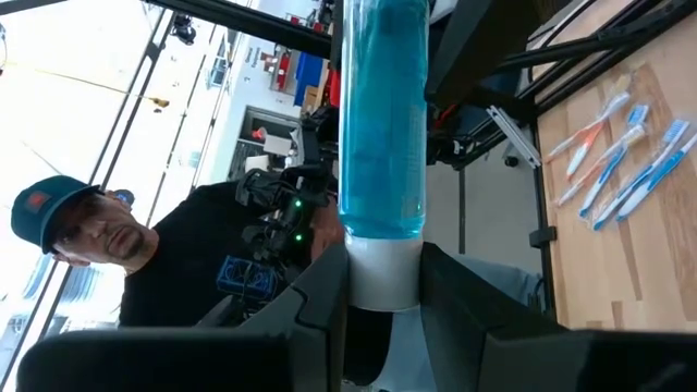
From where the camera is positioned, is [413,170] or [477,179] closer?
[413,170]

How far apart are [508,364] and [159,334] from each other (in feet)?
0.16

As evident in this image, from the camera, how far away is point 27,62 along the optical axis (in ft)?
7.19

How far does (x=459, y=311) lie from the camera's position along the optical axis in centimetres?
7.0

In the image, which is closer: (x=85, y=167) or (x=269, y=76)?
(x=85, y=167)

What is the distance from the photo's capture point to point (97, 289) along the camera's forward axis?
8.330 feet

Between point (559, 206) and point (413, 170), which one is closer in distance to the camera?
point (413, 170)

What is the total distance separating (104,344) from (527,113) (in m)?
0.81

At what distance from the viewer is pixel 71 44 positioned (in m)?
2.31

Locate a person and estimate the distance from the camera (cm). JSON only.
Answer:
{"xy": [132, 256], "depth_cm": 75.0}

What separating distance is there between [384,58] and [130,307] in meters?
0.88

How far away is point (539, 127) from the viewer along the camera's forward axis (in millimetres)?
715

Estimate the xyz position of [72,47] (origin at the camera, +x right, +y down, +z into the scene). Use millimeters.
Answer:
(-1819, -988, 2306)

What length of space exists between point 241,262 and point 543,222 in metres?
0.65

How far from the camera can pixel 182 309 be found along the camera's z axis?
30.61 inches

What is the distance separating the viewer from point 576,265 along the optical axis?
56.8 centimetres

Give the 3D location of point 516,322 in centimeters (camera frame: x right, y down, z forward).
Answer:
(2.9, 2.2, 6.1)

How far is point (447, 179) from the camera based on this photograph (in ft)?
8.76
